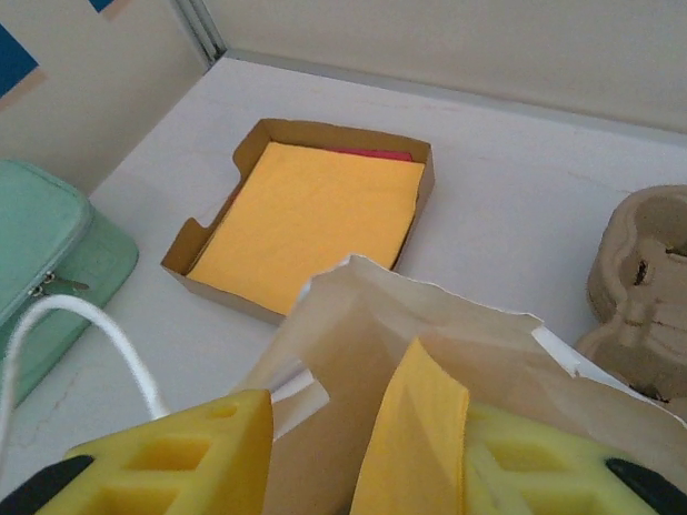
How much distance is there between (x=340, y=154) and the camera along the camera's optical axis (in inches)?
19.07

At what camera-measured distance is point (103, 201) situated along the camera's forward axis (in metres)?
0.581

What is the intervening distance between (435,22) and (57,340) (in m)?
0.531

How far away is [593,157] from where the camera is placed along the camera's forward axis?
43.4cm

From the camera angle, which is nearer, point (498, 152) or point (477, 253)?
point (477, 253)

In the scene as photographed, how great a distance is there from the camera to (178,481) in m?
0.059

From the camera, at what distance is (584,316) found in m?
0.358

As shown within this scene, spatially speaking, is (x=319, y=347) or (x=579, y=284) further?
(x=579, y=284)

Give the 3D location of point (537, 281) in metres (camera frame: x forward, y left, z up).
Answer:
(0.383, -0.171, -0.021)

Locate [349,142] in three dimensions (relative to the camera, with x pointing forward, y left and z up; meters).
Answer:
(0.471, -0.007, 0.124)

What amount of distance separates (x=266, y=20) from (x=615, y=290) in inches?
23.07

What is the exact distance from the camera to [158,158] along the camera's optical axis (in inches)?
23.58

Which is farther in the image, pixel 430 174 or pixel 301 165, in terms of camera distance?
pixel 301 165

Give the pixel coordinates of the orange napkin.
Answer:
(417, 433)

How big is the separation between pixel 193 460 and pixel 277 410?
0.053 metres

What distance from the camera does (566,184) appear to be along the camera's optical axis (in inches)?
16.74

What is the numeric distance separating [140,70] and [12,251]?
14.13 inches

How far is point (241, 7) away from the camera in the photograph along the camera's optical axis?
0.637 m
